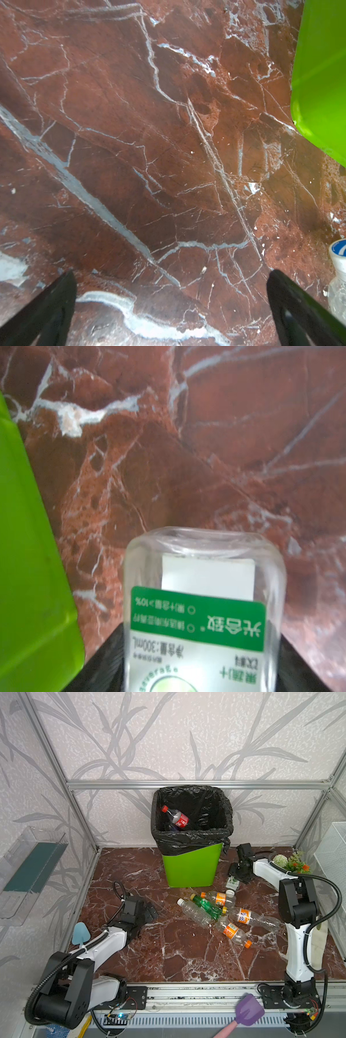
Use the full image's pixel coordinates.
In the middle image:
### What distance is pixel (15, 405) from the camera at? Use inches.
6.4 in.

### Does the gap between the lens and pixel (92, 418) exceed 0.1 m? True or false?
True.

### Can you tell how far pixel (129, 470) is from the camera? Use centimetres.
13.0 cm.

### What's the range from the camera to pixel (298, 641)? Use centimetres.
9.9 cm.

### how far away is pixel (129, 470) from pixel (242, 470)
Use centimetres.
7.1 cm.

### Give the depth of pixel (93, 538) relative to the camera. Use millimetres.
144 mm.

